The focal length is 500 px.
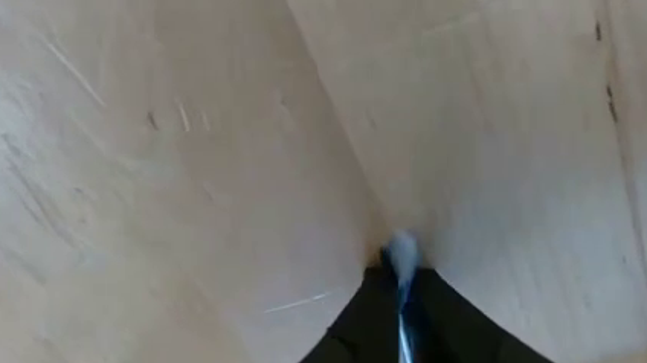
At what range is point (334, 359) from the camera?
0.213 ft

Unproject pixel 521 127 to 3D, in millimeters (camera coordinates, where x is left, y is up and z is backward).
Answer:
(-32, 9, -79)

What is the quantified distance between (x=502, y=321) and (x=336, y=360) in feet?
0.168

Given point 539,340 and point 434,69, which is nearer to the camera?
point 434,69

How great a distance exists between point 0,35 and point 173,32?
27mm

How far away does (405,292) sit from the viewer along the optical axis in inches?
3.63

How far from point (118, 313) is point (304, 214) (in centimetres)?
4.9

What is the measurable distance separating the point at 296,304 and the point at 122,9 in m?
0.062

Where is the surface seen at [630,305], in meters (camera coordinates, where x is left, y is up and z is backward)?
(-0.063, -0.025, -0.096)

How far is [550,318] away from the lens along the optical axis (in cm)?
9.9

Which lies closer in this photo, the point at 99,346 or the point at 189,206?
the point at 189,206

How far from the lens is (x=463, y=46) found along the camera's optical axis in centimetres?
7.4

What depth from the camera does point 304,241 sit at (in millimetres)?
95

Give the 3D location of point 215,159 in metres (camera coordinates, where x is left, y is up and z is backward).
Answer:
(0.018, 0.004, -0.087)

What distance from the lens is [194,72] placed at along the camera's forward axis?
0.263ft

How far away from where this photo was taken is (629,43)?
7.1 cm

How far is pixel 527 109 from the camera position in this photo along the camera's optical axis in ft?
0.256

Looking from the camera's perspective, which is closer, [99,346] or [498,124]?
[498,124]

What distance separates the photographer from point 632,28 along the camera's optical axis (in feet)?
0.231

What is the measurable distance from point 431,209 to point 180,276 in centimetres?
5.2

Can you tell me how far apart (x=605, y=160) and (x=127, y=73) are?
8.0 cm
